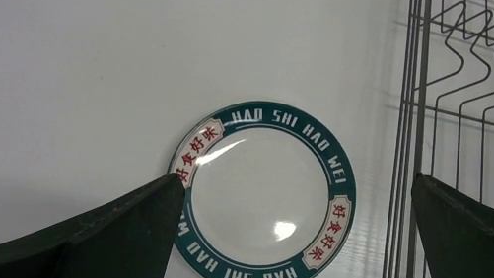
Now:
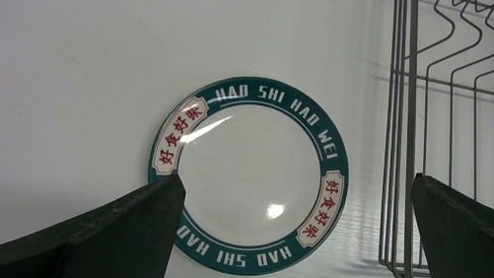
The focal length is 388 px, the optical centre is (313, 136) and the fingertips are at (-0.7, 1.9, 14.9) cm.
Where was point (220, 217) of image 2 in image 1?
[230, 235]
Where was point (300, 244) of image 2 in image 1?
[305, 266]
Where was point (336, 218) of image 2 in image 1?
[342, 242]
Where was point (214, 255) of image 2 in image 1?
[222, 273]
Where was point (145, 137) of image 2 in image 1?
[163, 155]
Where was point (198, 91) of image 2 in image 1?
[215, 113]
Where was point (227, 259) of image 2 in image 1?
[234, 277]
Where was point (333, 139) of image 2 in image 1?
[342, 164]
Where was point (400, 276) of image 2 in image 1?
out of view
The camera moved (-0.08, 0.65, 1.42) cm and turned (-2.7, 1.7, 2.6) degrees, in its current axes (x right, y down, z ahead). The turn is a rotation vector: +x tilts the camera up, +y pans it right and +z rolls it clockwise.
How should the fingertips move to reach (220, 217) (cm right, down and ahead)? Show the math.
Same point in image 1: (230, 235)
Lens distortion: small
Without the rotation = (230, 235) rotated by (2.7, -1.7, -2.6) degrees = (223, 220)
Disparity in x = 223 − 220 = 3 px, too small to triangulate
Depth ≈ 34.6 cm
Right of the camera = (x − centre x) × depth ÷ focal length = (220 − 313) × 34.6 ÷ 388 = -8.3 cm
Down from the camera = (y − centre y) × depth ÷ focal length = (217 − 136) × 34.6 ÷ 388 = 7.2 cm
Offset = (right, down, depth) − fingertips = (-8.3, 7.2, 34.6) − (-0.7, 1.9, 14.9) = (-7.6, 5.3, 19.7) cm
Between the fingers? no
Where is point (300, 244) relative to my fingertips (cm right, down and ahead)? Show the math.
Same point in image 1: (305, 266)
Lens distortion: small
Without the rotation = (305, 266) rotated by (2.7, -1.7, -2.6) degrees = (299, 247)
Disparity in y = 247 − 244 = 3 px, too small to triangulate
Depth ≈ 35.2 cm
Right of the camera = (x − centre x) × depth ÷ focal length = (300 − 313) × 35.2 ÷ 388 = -1.2 cm
Down from the camera = (y − centre y) × depth ÷ focal length = (244 − 136) × 35.2 ÷ 388 = 9.8 cm
Offset = (right, down, depth) − fingertips = (-1.2, 9.8, 35.2) − (-0.7, 1.9, 14.9) = (-0.5, 7.9, 20.3) cm
Between the fingers? no
